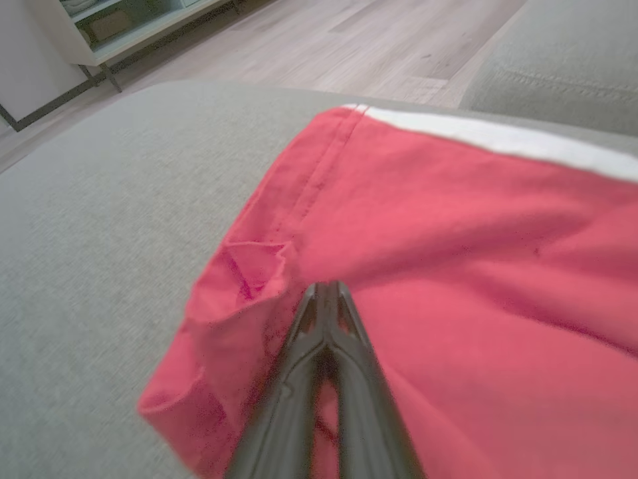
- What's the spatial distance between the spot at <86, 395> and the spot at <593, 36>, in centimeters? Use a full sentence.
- The distance of the spot at <86, 395> from the spot at <593, 36> is about 49.6 cm.
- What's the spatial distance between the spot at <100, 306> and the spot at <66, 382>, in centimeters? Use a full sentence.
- The distance of the spot at <100, 306> from the spot at <66, 382> is about 4.2 cm.
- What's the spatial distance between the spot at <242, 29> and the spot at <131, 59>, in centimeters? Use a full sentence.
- The distance of the spot at <242, 29> from the spot at <131, 59> is about 67.4 cm.
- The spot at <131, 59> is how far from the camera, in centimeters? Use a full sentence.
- The spot at <131, 59> appears at a camera distance of 196.3 cm.
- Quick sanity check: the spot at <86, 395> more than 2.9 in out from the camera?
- Yes.
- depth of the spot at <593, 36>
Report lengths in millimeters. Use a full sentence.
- In this image, the depth of the spot at <593, 36> is roughly 320 mm.
